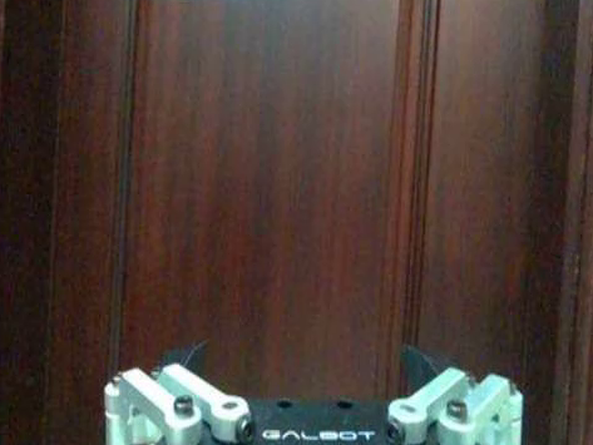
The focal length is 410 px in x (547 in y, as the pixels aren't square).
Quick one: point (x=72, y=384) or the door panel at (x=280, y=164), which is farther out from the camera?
point (x=72, y=384)
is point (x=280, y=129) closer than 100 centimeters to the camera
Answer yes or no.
yes
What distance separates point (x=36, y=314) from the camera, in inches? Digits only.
24.6
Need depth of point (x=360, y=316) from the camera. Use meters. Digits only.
0.527
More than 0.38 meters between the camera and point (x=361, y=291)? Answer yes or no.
yes
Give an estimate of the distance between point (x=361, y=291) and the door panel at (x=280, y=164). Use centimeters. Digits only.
16.5
